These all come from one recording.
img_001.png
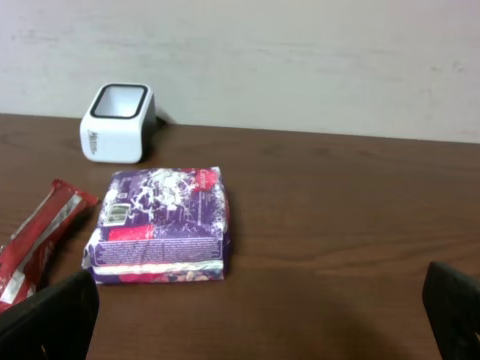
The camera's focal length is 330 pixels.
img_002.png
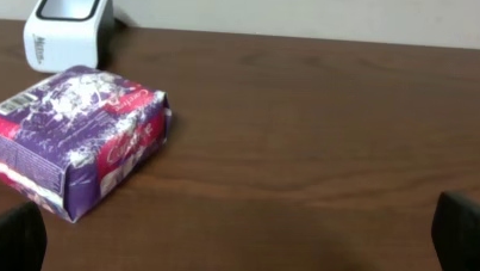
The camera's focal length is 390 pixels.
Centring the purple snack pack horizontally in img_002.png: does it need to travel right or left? right
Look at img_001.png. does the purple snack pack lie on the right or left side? left
